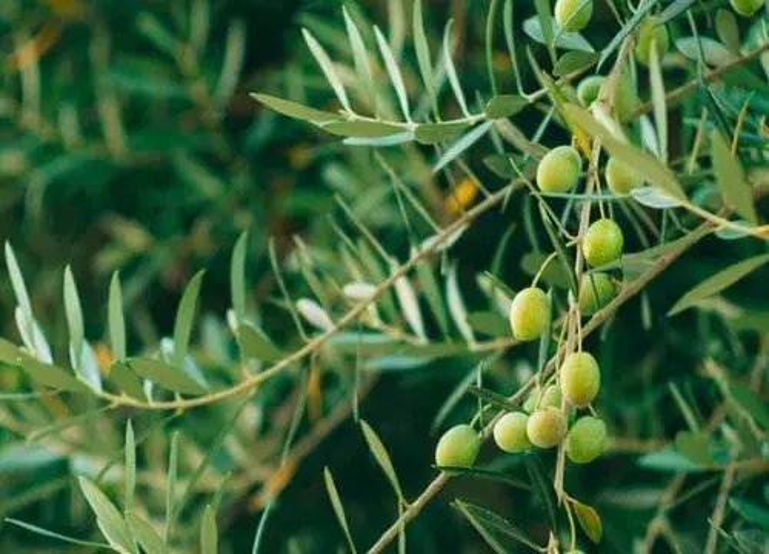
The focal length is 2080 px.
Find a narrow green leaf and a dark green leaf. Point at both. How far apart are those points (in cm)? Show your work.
Narrow green leaf: pixel (659, 100), depth ≈ 82.7 cm
Dark green leaf: pixel (731, 179), depth ≈ 75.9 cm
Difference in the image plane ≈ 3.8 cm
Depth difference = 82.7 - 75.9 = 6.8 cm
Total distance = √(difference in the image plane² + depth difference²) = √(3.8² + 6.8²) = 7.8 cm
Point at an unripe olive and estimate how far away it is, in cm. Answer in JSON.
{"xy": [580, 379], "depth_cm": 84.1}
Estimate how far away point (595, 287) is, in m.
0.92
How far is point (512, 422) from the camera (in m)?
0.88
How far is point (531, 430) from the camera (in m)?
0.85
